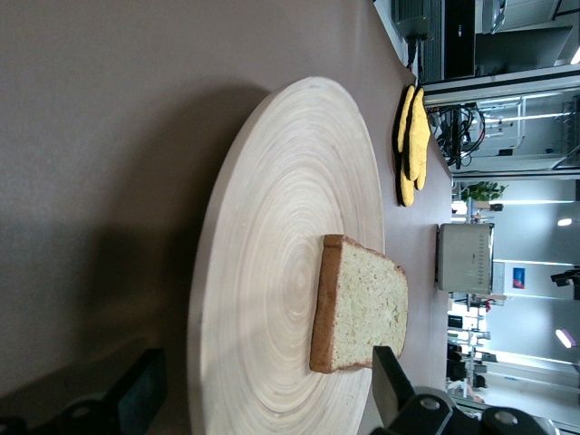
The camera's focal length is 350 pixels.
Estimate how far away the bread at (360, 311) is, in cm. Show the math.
Actual span ≈ 10.6 cm
Edge pixels: (354, 366), (369, 249)
Apparent span = sqrt((369 - 354)^2 + (366 - 249)^2) = 118 px
Distance from the camera = focal length * actual span / apparent span = 350 * 10.6 / 118 = 31.4 cm
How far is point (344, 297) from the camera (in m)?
0.303
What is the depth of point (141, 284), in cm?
15.8
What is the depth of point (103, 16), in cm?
13.9
